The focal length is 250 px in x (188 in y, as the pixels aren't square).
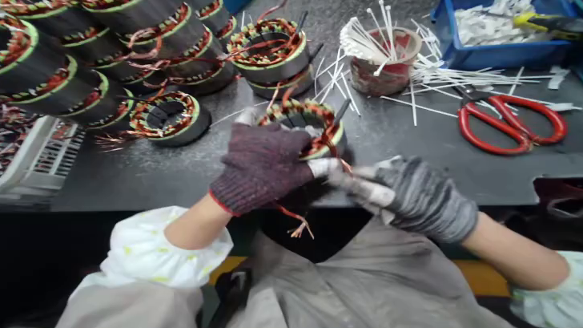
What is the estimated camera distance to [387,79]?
0.355 metres

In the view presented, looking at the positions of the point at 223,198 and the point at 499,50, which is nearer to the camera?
the point at 223,198

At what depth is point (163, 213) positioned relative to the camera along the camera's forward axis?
32.0cm

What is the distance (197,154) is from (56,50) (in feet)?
0.857

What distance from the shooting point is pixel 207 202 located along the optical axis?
0.261m

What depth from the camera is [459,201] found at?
0.282 meters

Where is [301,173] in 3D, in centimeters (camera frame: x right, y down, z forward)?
(1.0, 1.2, 26.7)

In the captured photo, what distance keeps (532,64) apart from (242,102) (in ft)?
1.480

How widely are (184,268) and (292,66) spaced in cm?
35.5

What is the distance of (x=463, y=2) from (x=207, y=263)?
667mm

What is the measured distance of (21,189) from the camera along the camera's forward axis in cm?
49.9

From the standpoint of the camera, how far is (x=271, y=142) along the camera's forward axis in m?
0.244

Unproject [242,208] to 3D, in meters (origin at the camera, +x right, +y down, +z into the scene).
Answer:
(-0.047, 0.055, 0.251)

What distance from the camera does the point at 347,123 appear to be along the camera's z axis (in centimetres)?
39.2

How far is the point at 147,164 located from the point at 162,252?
23.5cm

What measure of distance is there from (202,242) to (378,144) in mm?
282

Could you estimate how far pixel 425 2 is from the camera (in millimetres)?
455

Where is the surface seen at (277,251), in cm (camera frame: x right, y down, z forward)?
(-2.7, 21.9, 51.5)

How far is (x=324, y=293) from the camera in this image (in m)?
0.344
